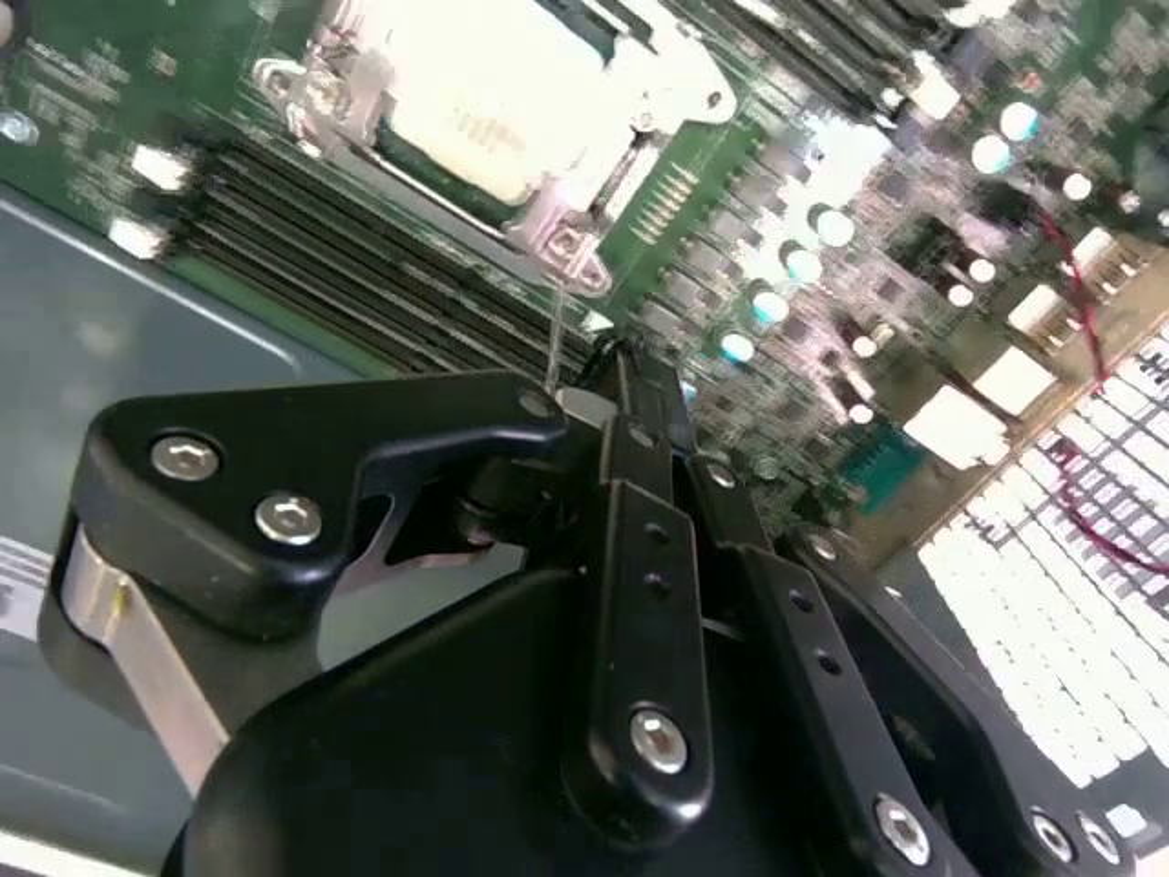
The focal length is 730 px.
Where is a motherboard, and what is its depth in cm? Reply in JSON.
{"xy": [822, 200], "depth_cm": 19.6}
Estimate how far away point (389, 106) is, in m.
0.178
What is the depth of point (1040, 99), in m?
0.184
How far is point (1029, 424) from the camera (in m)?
0.196
